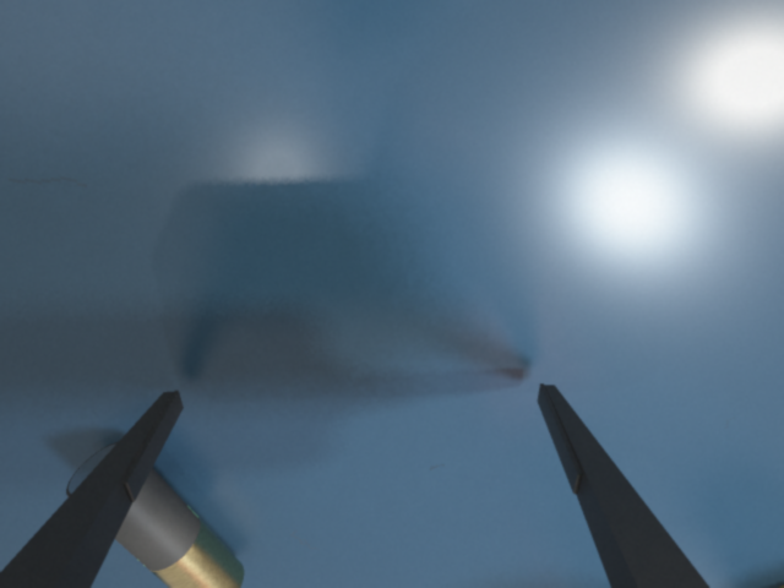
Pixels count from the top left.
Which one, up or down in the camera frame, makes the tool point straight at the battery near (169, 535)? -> down
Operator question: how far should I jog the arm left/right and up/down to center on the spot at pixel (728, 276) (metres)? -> 0.103 m to the right, then 0.035 m up
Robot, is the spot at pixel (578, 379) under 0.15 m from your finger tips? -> yes
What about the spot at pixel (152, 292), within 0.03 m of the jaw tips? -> no
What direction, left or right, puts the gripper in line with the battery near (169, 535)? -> left
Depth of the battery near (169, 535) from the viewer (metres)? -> 0.161 m
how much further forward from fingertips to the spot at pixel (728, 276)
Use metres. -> 0.008 m
